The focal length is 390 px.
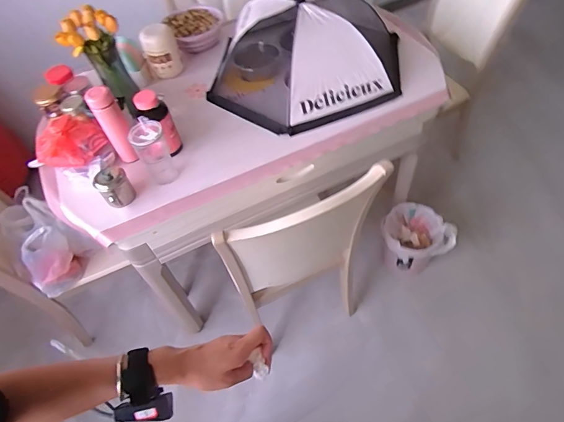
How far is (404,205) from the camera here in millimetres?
1556

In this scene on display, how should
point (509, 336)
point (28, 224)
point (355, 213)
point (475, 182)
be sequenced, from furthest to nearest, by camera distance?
point (475, 182), point (509, 336), point (28, 224), point (355, 213)

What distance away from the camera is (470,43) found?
1516mm

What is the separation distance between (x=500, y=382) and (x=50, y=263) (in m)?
1.854

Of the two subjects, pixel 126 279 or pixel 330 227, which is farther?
pixel 126 279

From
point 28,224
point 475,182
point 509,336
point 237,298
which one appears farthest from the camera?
point 475,182

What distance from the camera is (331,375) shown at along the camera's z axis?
1.408m

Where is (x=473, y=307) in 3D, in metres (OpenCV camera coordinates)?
(0.940, 0.477, 1.914)

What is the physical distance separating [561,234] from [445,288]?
0.585 meters

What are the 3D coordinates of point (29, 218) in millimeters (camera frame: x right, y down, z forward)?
(-800, 23, 1233)

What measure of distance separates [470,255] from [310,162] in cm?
129.6

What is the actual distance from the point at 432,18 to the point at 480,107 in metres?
0.580

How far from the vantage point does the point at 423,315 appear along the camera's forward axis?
2006 millimetres

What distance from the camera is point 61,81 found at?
1.207 m

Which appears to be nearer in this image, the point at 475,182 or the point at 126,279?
the point at 126,279

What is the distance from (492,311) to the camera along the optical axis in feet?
6.133

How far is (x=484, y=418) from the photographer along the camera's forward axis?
1660 mm

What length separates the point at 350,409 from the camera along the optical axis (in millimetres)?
1344

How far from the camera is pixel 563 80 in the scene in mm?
1903

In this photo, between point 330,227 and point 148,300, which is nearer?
point 330,227

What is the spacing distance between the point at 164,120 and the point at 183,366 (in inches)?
27.81

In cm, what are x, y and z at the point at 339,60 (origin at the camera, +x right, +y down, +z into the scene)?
(15.9, -41.8, 107.7)

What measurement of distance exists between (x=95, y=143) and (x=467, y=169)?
1707 millimetres
